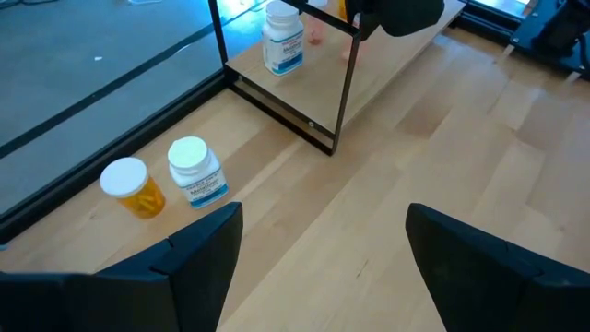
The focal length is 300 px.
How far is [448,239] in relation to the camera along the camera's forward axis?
8.1cm

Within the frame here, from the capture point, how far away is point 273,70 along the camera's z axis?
1.347ft

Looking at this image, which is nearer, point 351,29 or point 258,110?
point 351,29

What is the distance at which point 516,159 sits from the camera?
1.333 ft

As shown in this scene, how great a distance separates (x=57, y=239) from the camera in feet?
1.08

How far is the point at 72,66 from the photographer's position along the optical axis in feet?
5.49

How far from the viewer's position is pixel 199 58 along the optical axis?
1739 millimetres

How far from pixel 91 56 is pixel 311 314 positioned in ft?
6.67

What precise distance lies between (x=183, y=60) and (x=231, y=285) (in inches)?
67.20

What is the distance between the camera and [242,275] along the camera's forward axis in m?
0.32

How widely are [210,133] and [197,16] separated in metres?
1.90

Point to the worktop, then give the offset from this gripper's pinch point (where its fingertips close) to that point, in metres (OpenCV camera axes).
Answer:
(442, 138), offset (0.196, -0.062, 0.312)

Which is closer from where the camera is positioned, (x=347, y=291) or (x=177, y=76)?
(x=347, y=291)

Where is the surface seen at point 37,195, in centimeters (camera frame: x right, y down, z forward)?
(-29.9, 3.1, 33.8)

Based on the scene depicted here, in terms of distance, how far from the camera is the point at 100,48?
176.2 cm

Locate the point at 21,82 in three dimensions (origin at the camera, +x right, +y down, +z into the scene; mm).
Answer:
(-1491, -465, 1594)

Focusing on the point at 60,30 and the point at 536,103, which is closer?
the point at 536,103

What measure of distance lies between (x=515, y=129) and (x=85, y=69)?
201.4cm
